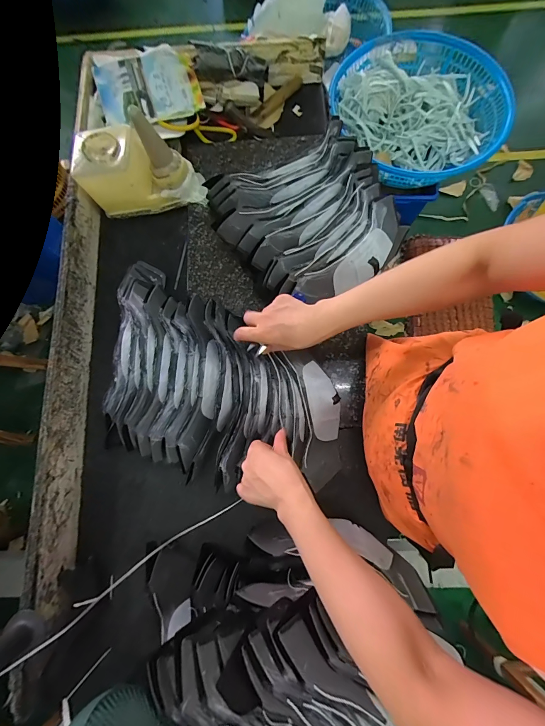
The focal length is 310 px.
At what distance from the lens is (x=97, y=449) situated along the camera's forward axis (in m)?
0.576

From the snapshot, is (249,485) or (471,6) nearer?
(249,485)

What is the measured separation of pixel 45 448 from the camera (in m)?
0.485

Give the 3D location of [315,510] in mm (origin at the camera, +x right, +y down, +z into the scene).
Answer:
(53, 179, 375)

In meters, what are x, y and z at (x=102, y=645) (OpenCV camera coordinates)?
(-0.276, 0.459, 0.502)

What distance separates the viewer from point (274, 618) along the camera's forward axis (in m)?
0.377

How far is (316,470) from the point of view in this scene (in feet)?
1.753

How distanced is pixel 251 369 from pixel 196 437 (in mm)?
148

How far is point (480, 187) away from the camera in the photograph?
141.4 centimetres

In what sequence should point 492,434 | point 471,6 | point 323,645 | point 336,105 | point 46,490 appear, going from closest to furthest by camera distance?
point 492,434 < point 323,645 < point 46,490 < point 336,105 < point 471,6

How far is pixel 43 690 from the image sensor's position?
439 millimetres

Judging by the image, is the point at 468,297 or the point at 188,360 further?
the point at 188,360

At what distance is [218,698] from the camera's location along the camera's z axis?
12.85 inches

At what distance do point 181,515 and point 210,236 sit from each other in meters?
0.537

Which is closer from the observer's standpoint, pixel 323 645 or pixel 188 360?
pixel 323 645

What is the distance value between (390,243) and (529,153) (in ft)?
4.755

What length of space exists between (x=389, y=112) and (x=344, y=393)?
0.943m

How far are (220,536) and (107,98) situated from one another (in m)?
0.877

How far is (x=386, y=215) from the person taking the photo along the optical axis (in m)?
0.571

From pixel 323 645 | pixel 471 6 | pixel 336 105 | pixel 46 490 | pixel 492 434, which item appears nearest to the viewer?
pixel 492 434

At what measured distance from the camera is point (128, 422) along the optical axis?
51.5 cm

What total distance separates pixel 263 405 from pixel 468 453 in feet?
1.090

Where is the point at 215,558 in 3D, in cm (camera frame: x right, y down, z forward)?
(-9.3, 31.8, 50.4)
